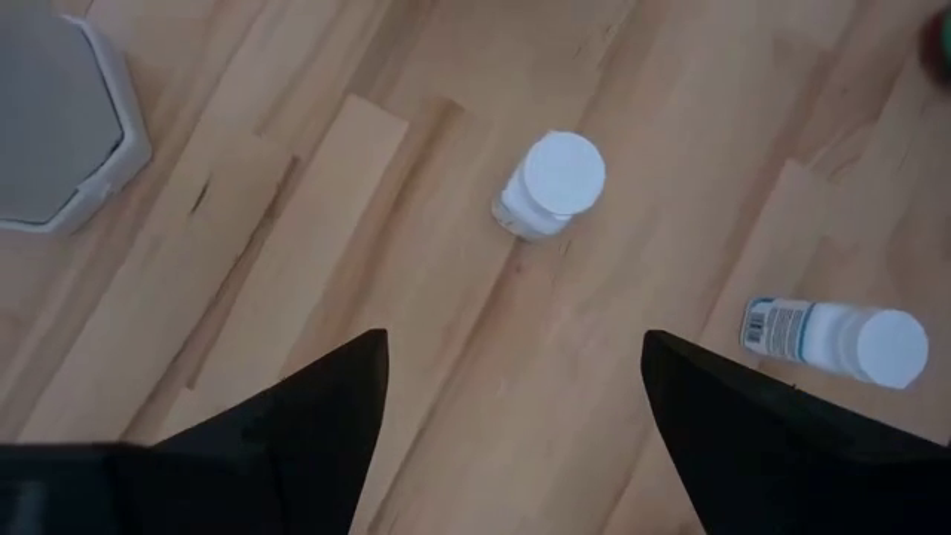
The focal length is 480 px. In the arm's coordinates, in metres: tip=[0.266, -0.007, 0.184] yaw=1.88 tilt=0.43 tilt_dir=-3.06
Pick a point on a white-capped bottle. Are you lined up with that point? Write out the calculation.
White-capped bottle: at (552, 186)
Spot straight below the gripper: (464, 325)
Gap right in the image ≈ 0.034 m
Gap up in the image ≈ 0.068 m
Image right, in the arm's axes = (cos(yaw), sin(yaw)) = (cos(1.88), sin(1.88)) = (-0.304, 0.953)
Image up, in the arm's axes = (-sin(yaw), cos(yaw)) = (-0.953, -0.304)
Move = gap right * image right + gap up * image up = 0.034 * (-0.304, 0.953) + 0.068 * (-0.953, -0.304) = (-0.075, 0.012) m
Target = tip + move = (0.266, -0.007) + (-0.075, 0.012) = (0.191, 0.005) m
Length of the move = sqrt((-0.075)^2 + 0.012^2) = 0.076 m
Lined up (within 0.02 m)? 0.076 >= 0.02, so no
